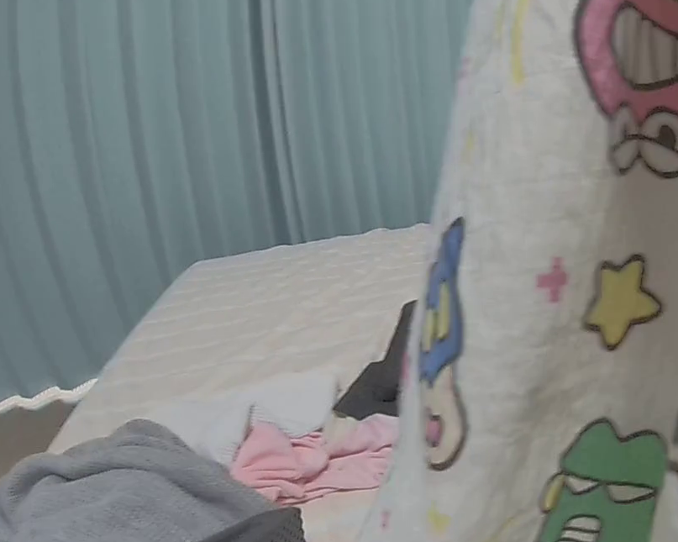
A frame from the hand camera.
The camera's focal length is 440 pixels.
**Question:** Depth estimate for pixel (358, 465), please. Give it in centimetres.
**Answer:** About 32.9 centimetres.

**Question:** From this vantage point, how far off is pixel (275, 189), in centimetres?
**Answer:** About 150.7 centimetres.

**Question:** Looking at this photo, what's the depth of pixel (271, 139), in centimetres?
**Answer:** About 146.4 centimetres.

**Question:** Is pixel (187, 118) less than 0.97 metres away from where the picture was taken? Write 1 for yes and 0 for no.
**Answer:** 0

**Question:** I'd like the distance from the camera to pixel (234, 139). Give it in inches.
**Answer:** About 57.7 inches.

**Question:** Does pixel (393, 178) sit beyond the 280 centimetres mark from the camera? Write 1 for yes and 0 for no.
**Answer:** 0

